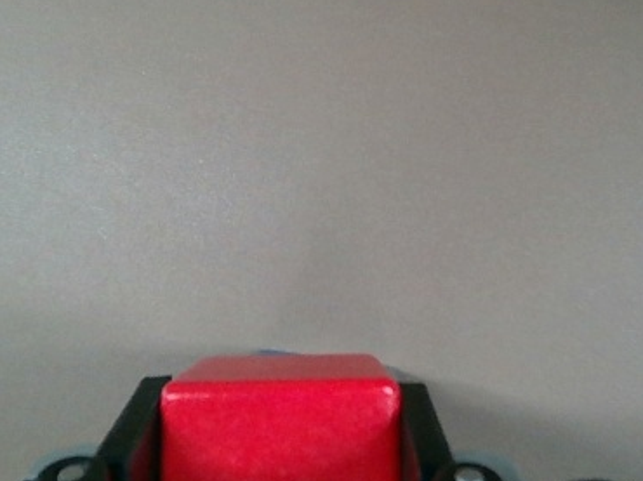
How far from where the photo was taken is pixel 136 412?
0.472 ft

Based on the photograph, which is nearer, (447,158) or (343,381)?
(343,381)

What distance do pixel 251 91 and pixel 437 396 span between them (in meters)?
0.132

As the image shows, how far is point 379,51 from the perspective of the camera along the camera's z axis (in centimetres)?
25.4

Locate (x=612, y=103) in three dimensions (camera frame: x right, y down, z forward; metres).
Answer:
(0.109, -0.051, 0.244)

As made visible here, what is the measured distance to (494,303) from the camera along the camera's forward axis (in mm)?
241

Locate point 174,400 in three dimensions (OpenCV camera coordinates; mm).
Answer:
(-31, 33, 146)

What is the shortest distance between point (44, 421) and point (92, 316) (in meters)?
0.040

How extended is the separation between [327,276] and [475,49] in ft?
0.338

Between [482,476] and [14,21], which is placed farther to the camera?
[14,21]

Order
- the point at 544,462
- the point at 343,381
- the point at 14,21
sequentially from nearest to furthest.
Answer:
the point at 343,381
the point at 544,462
the point at 14,21

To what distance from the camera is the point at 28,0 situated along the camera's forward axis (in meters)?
0.268

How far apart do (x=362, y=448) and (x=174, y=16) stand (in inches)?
7.43

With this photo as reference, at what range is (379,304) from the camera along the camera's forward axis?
0.801ft

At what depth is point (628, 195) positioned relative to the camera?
9.48 inches

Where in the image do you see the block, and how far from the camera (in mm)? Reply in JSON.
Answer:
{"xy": [277, 466], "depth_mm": 146}

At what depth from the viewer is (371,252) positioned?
0.808ft

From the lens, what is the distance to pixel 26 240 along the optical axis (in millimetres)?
257
